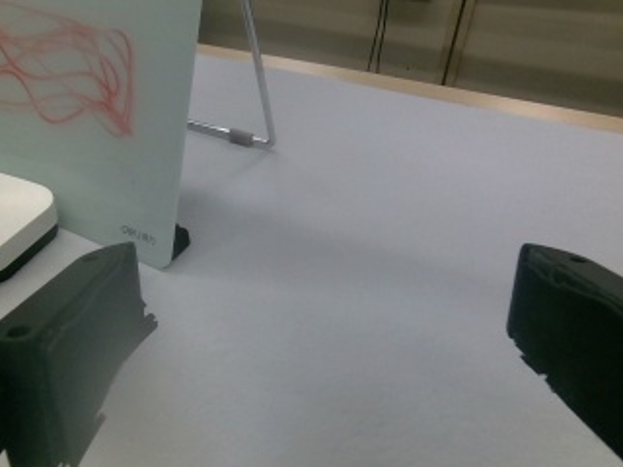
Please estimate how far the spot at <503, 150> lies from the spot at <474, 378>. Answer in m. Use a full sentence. The actual distance between the spot at <503, 150> and the spot at <474, 378> is close to 0.228 m.
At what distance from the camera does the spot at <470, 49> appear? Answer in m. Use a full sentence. In camera coordinates, the spot at <470, 49> has a depth of 1.336 m.
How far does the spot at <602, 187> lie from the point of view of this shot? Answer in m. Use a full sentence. The distance between the camera and the spot at <602, 187> comes out to 0.313 m.
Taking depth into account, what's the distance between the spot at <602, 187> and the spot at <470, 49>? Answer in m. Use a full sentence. From the spot at <602, 187> to the spot at <470, 49> it is 1.189 m.
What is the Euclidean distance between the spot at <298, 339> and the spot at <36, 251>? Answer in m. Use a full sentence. The spot at <298, 339> and the spot at <36, 251> are 0.149 m apart.
